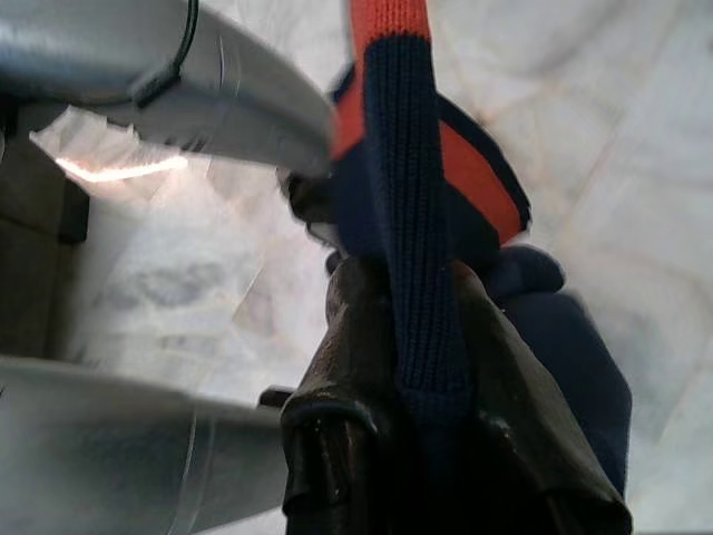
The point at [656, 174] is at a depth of 724 millimeters.
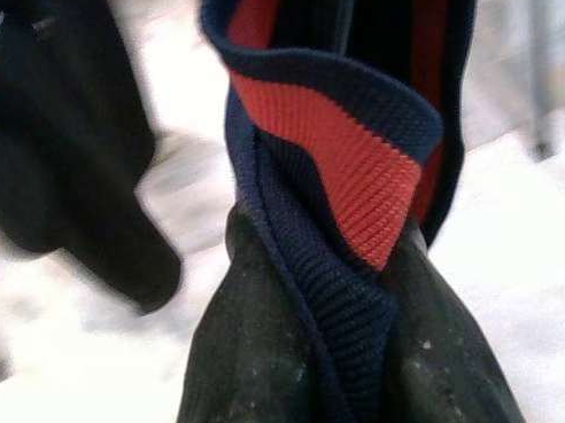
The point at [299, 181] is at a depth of 64 millimeters.
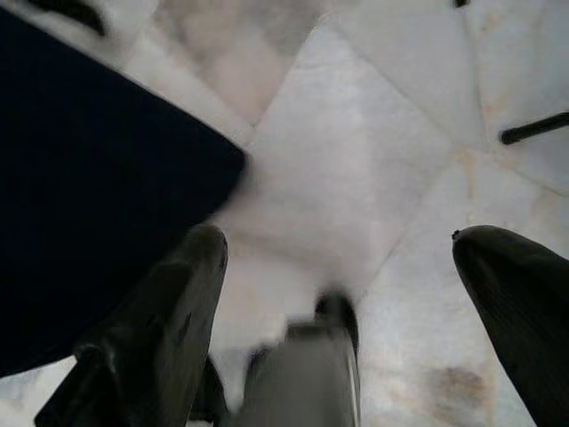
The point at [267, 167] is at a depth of 635 millimeters.
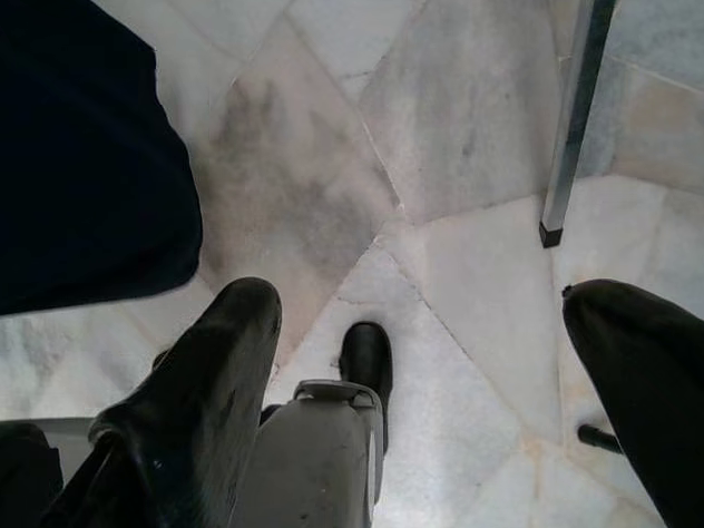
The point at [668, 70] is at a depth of 574 millimeters.
